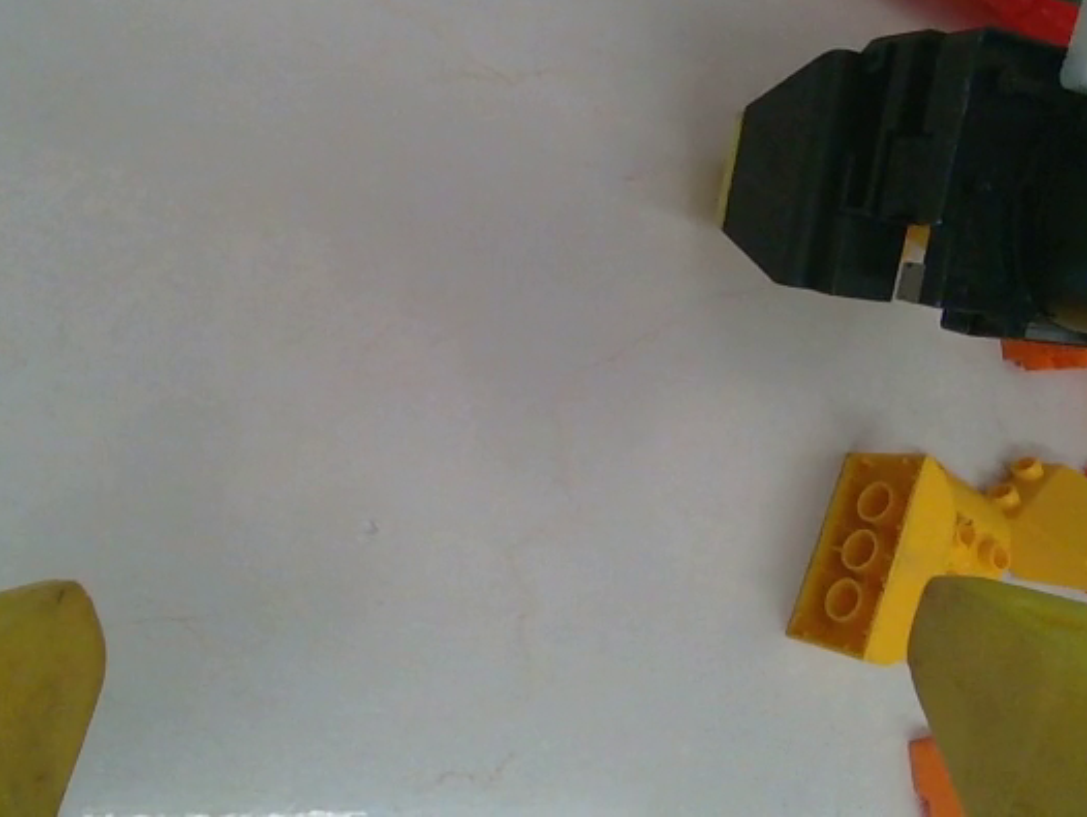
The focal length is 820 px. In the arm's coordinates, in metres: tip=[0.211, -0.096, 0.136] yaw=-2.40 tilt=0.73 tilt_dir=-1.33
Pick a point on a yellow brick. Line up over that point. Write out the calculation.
Yellow brick: at (883, 559)
Where the gripper would land: (315, 538)
Offset right in the picture ≈ 0.161 m
Offset up in the picture ≈ -0.012 m
Picture right, in the arm's axes = (cos(yaw), sin(yaw)) = (cos(-2.40), sin(-2.40)) = (-0.737, -0.675)
Picture up, in the arm's axes = (-sin(yaw), cos(yaw)) = (0.675, -0.737)
Move = offset right × picture right + offset up × picture up = 0.161 × (-0.737, -0.675) + (-0.012) × (0.675, -0.737) = (-0.127, -0.100) m
New position = tip + move = (0.211, -0.096) + (-0.127, -0.100) = (0.084, -0.196) m
Distance to move = √((-0.127)² + (-0.100)²) = 0.162 m
Lined up to begin with (within 0.02 m)? 0.162 ≥ 0.02, so no
